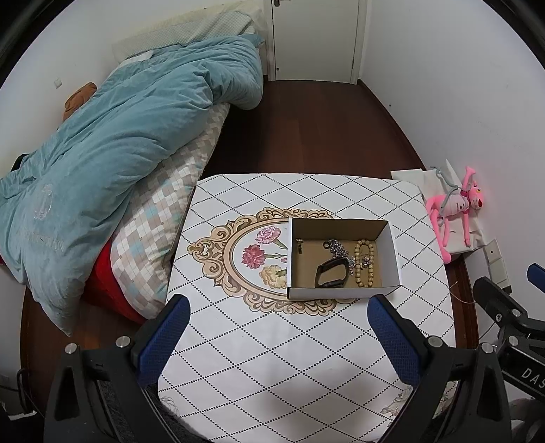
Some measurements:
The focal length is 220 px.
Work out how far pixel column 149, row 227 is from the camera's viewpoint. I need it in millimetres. 417 mm
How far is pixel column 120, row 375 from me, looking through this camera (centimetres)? 4 cm
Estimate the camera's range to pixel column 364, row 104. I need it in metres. 1.62 m
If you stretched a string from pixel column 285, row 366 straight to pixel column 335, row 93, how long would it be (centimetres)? 210 cm
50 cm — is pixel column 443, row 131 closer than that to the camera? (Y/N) N
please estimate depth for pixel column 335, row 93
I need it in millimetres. 1719 mm
